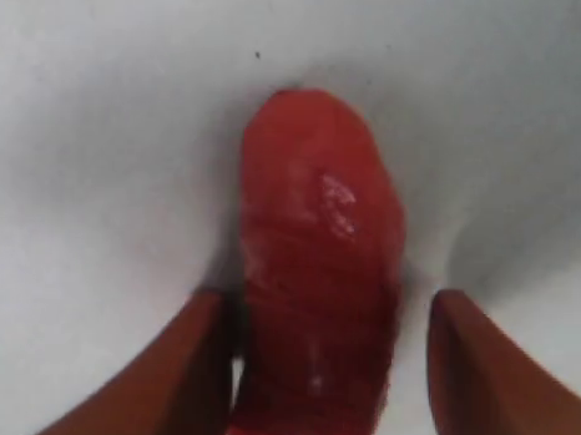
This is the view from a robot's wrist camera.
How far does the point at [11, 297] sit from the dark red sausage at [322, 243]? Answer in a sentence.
The point at [11, 297] lies at a distance from the dark red sausage at [322, 243] of about 64 millimetres.
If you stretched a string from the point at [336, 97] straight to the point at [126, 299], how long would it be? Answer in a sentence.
The straight-line distance between the point at [336, 97] and the point at [126, 299] is 59 millimetres.
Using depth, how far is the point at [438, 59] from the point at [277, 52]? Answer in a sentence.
The segment joining the point at [438, 59] and the point at [277, 52] has a length of 29 millimetres.
